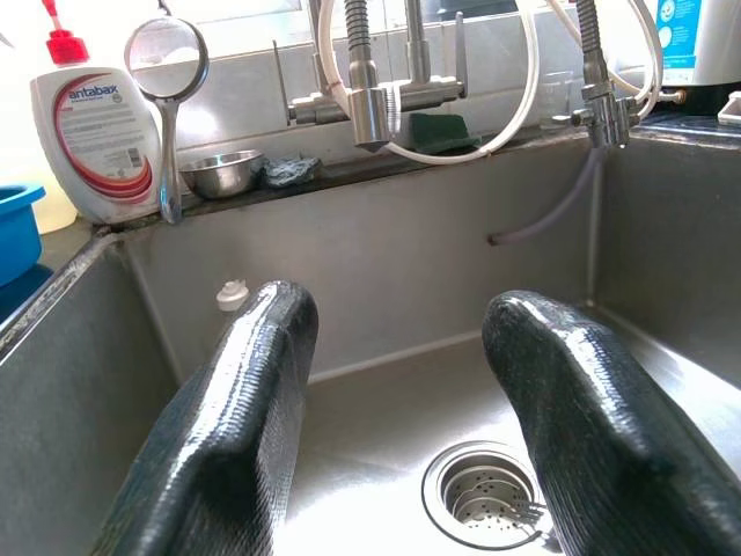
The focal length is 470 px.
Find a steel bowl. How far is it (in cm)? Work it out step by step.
Position in the image: (220, 176)
Endpoints: (186, 185), (263, 165)
Size in pixels = sqrt((263 - 186)^2 + (185 - 165)^2) = 80 px
Actual size: about 7.8 cm
Depth = focal length * actual size / size in pixels = 470 * 7.8 / 80 = 45.8 cm
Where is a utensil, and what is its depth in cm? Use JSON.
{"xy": [170, 41], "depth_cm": 45.1}
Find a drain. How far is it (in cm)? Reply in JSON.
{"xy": [482, 497], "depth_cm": 41.7}
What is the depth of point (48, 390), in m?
0.271
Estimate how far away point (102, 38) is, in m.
0.430
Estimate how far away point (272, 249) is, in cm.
50.1
